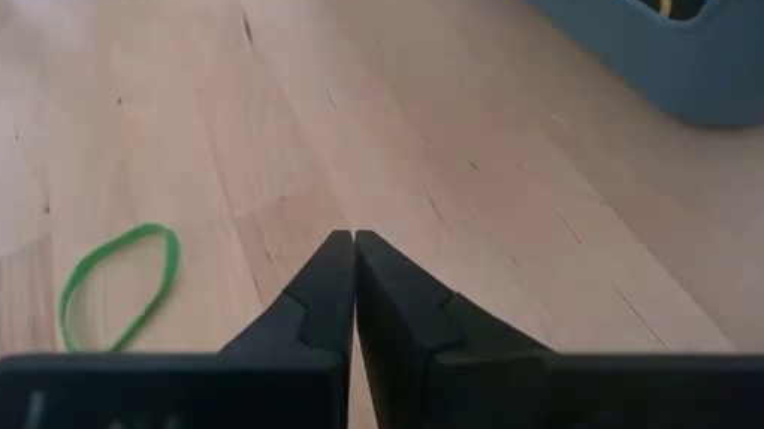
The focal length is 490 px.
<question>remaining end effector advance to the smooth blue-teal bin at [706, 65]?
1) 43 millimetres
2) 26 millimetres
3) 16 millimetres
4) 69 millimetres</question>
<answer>4</answer>
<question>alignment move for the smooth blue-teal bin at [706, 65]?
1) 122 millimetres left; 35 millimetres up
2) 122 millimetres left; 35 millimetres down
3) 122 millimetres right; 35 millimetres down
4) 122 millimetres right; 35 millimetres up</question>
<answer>4</answer>
